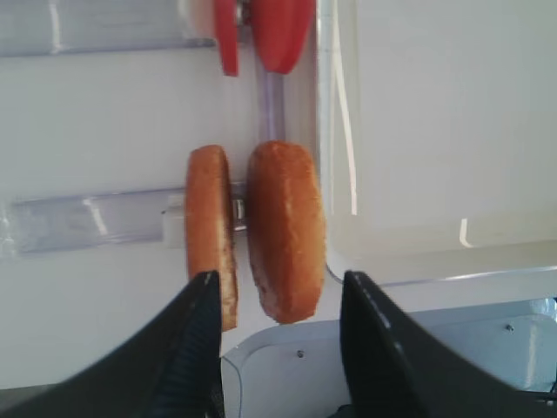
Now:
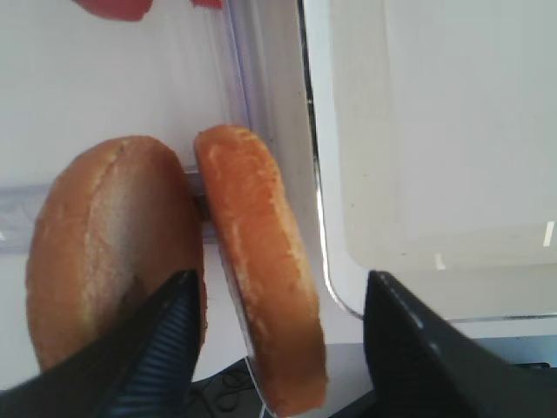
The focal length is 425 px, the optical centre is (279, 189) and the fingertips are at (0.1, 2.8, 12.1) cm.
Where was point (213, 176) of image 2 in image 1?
[275, 159]
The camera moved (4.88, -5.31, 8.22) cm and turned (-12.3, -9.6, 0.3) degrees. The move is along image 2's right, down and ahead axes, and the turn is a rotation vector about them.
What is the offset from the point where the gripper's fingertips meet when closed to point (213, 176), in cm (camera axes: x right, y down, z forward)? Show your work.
In image 1: (275, 159)
Lens distortion: small
Without the rotation = (275, 159) rotated by (12.3, 9.6, -0.3) degrees = (348, 63)
Parallax in x = 348 - 213 = 135 px
Pixels from centre = 348 - 279 = 69 px
Depth = (focal length * move right - pixels from centre * move ahead) / parallax = (425 * 4.88 - 69 * 8.22) / 135 = (2074 - 567.18) / 135 = 1506.82 / 135 = 11.2 cm
Right of the camera = (x - centre x) * depth / focal length = (213 - 279) * 11.2 / 425 = -1.7 cm
Down from the camera = (y - centre y) * depth / focal length = (176 - 189) * 11.2 / 425 = -0.3 cm
From the fingertips = (right, down, depth) - fingertips = (-1.7, -0.3, 11.2) - (0.1, 2.8, 12.1) = (-1.8, -3.1, -0.9) cm
Is that point where the fingertips would close? no
